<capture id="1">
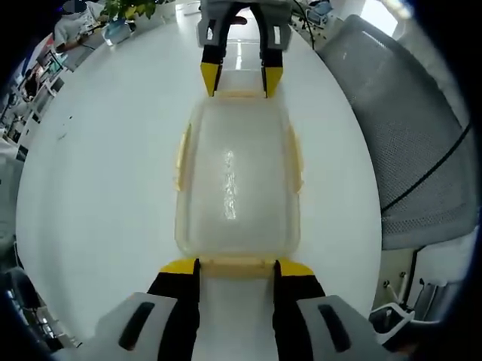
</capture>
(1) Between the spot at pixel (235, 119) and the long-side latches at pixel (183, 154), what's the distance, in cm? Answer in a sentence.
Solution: The direct distance between the spot at pixel (235, 119) and the long-side latches at pixel (183, 154) works out to 6.9cm.
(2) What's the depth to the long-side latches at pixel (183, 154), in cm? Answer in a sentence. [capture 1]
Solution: The z-distance from the camera to the long-side latches at pixel (183, 154) is 15.2cm.
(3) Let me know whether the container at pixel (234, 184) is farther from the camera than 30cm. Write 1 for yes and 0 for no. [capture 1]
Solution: 0
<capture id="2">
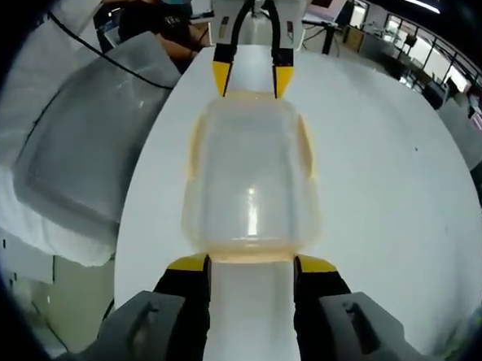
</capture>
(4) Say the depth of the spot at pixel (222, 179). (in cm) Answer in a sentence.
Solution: The range from the camera to the spot at pixel (222, 179) is 21.5cm.
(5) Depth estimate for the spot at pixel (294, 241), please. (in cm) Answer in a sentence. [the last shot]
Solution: The range from the camera to the spot at pixel (294, 241) is 17.7cm.
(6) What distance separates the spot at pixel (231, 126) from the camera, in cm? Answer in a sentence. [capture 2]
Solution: The spot at pixel (231, 126) appears at a camera distance of 26.3cm.
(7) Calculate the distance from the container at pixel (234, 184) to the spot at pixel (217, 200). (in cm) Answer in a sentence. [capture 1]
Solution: The real-world distance between the container at pixel (234, 184) and the spot at pixel (217, 200) is approximately 2.1cm.
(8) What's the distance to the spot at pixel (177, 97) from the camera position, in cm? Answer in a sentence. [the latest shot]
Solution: The z-distance from the camera to the spot at pixel (177, 97) is 32.0cm.
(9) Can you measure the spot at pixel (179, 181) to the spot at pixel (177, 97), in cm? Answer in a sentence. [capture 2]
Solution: The straight-line distance between the spot at pixel (179, 181) and the spot at pixel (177, 97) is 21.3cm.
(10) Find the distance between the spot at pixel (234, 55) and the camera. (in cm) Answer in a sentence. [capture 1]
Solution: The camera sees the spot at pixel (234, 55) at a depth of 21.3cm.
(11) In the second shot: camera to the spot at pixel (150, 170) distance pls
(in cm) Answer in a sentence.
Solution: The spot at pixel (150, 170) lies at roughly 23.0cm from the camera.
